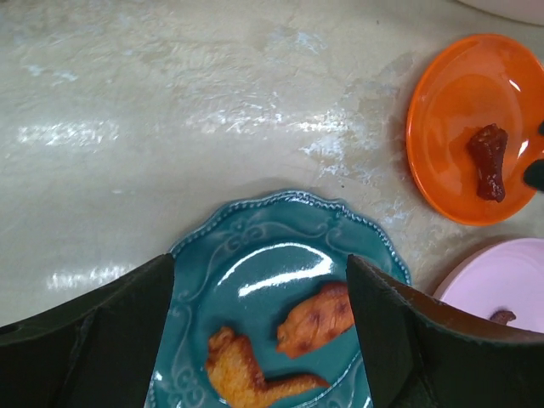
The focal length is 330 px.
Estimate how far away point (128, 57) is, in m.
0.207
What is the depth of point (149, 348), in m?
0.118
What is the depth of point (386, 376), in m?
0.098
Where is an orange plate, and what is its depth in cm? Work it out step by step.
Position in the image: (484, 81)
Edge pixels: (475, 36), (475, 224)
Span in pixels = 224 - 36 = 188 px
True span ≈ 14.8 cm
Depth = focal length * true span / span in pixels = 330 * 14.8 / 188 = 26.0 cm
